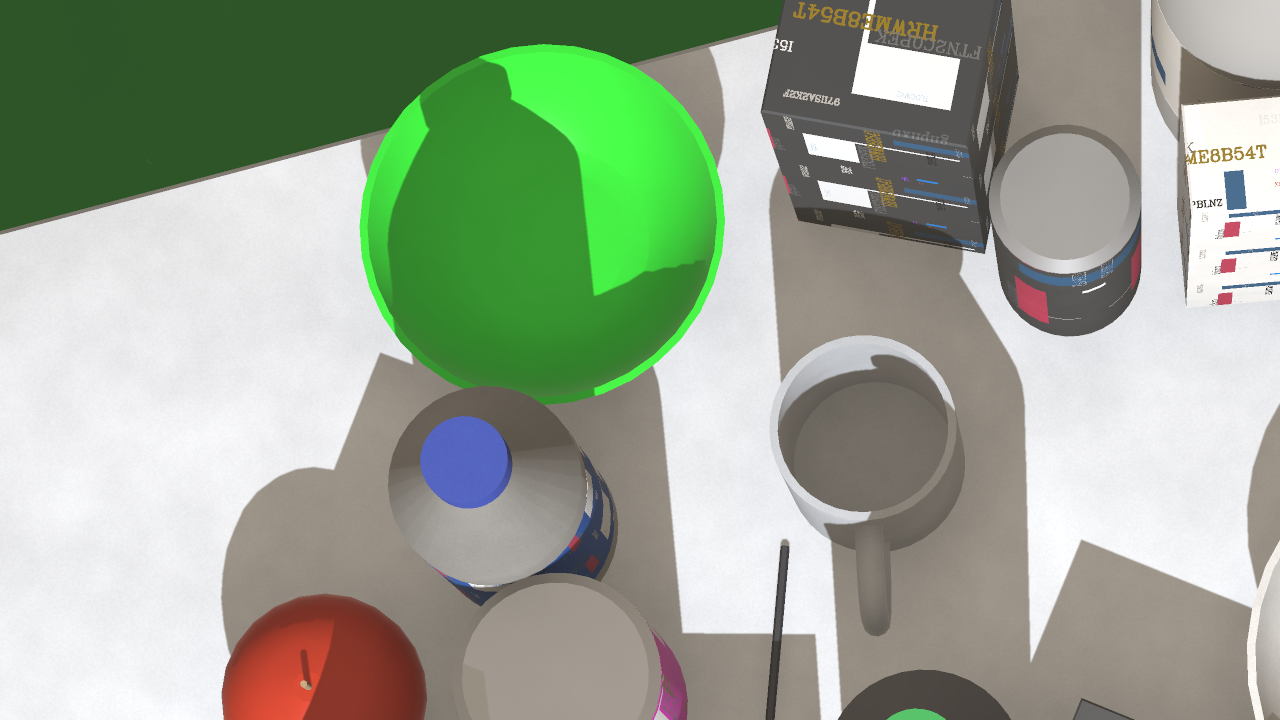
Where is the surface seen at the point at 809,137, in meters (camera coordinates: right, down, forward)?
(0.058, -0.077, 1.660)

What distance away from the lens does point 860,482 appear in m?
1.795

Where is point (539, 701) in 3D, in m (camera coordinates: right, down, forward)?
(-0.035, 0.120, 1.687)

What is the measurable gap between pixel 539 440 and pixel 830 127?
0.151 m

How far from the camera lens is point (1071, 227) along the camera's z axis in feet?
5.484

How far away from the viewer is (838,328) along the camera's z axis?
5.939ft

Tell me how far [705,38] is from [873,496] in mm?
909

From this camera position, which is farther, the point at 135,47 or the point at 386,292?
the point at 135,47

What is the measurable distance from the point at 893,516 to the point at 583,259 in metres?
0.182

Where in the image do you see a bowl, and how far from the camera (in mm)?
(542, 223), 1824 mm

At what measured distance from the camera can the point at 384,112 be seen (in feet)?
8.804

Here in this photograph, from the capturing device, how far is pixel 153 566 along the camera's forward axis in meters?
1.821

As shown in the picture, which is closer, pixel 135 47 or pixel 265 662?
pixel 265 662

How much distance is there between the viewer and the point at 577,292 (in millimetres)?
1818

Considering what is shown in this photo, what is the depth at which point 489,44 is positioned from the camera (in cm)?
268.4

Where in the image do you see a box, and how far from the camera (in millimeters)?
[893, 114], 1629 millimeters

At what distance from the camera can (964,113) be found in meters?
1.627

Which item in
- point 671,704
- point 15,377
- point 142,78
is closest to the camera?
point 671,704

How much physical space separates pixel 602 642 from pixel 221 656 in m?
0.191
